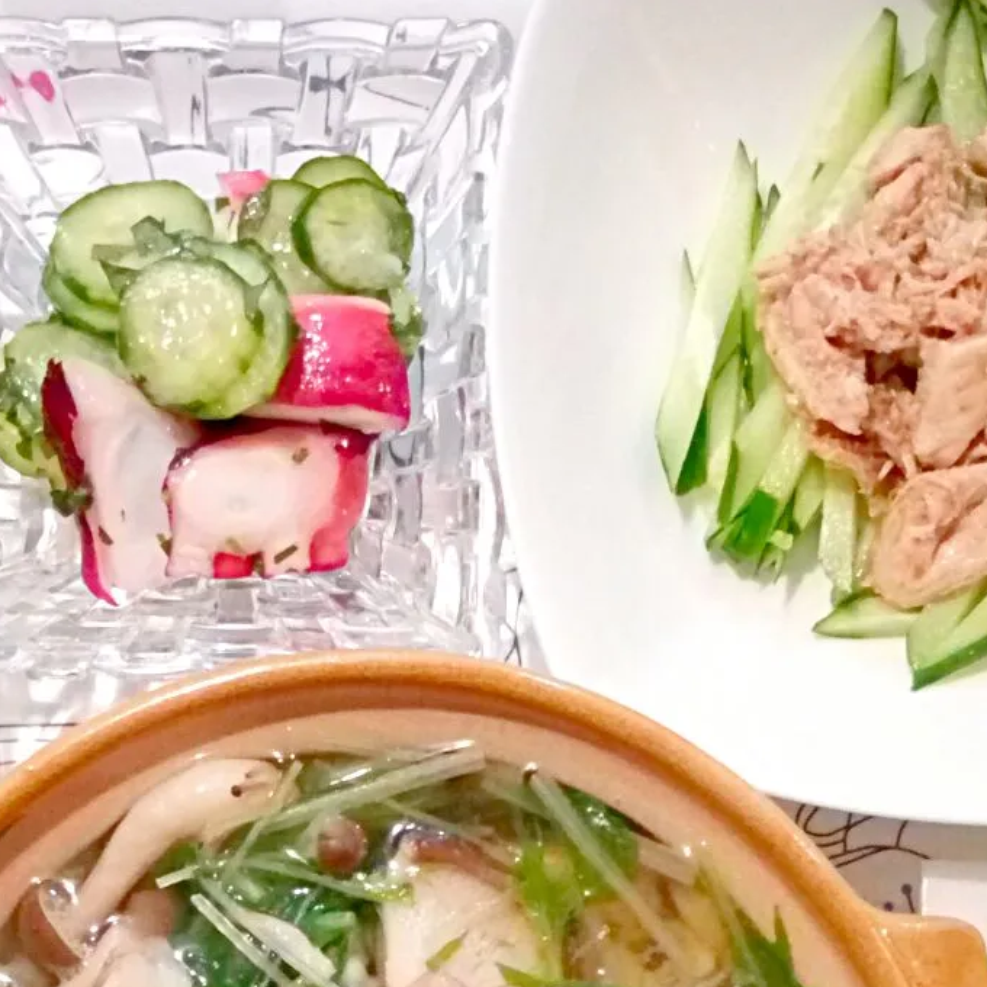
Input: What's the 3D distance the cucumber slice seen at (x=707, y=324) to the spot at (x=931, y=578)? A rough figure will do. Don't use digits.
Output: seven centimetres
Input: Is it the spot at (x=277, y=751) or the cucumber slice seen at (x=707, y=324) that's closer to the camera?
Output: the spot at (x=277, y=751)
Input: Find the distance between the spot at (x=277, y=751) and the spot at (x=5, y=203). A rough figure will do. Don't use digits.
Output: sixteen centimetres
